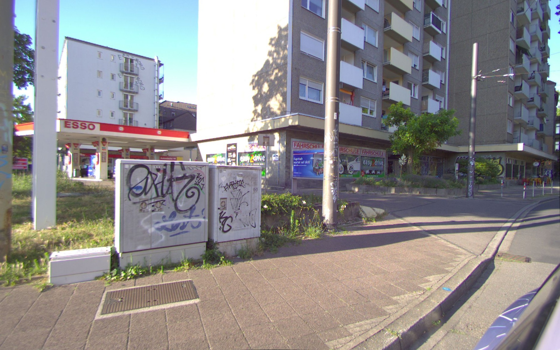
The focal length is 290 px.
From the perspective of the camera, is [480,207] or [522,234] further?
[480,207]

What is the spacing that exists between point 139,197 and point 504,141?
118 ft

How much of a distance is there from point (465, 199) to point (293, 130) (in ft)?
31.5

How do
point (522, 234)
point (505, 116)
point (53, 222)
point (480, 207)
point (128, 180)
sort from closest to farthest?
1. point (128, 180)
2. point (53, 222)
3. point (522, 234)
4. point (480, 207)
5. point (505, 116)

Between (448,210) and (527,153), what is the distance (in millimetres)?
34919

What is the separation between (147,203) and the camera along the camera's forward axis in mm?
3737

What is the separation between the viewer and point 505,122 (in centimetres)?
2929

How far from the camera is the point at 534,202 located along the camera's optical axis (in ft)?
48.2

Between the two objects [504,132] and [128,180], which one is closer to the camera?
[128,180]

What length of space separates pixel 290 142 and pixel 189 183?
13.6m

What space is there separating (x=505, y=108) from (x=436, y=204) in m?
25.8

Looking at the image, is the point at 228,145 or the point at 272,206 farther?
the point at 228,145

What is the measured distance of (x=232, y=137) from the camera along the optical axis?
21.9 metres

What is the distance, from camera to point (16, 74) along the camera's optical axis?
3.65 meters

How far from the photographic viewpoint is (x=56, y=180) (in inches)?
211

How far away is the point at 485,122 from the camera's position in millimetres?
30595

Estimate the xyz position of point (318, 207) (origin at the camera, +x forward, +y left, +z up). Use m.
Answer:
(7.03, -1.03, -0.84)

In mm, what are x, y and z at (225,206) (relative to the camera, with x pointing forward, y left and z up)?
(4357, 773, -500)

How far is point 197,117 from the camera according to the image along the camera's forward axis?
2678 cm

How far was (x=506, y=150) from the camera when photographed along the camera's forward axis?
2930cm

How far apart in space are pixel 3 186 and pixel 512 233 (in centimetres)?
1020

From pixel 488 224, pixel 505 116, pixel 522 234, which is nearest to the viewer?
pixel 522 234

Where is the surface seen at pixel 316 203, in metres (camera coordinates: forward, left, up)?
(6.92, -0.95, -0.72)
